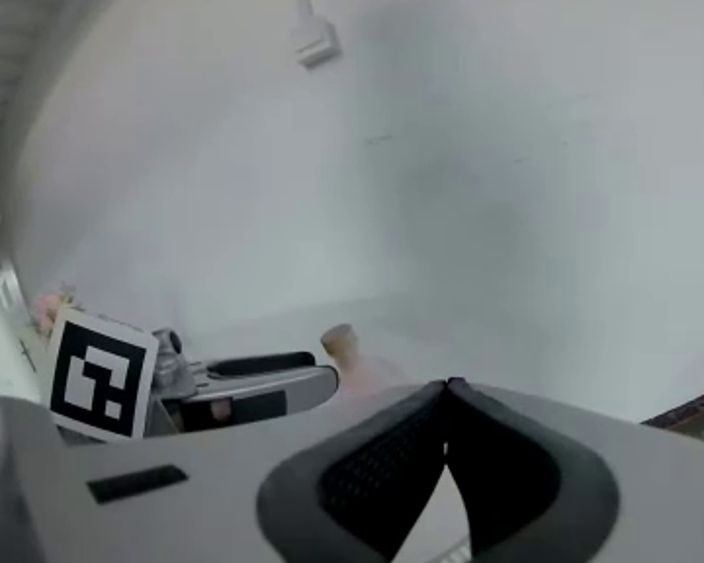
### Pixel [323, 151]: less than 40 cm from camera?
Nope

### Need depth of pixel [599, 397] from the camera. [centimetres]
58.5

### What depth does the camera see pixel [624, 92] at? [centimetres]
33.7

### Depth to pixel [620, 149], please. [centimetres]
38.2

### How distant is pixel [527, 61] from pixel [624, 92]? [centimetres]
21.9

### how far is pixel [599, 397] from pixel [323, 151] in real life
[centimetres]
92.5

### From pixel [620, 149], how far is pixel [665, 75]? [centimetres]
20.9

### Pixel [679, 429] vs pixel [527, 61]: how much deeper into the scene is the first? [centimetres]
10.3

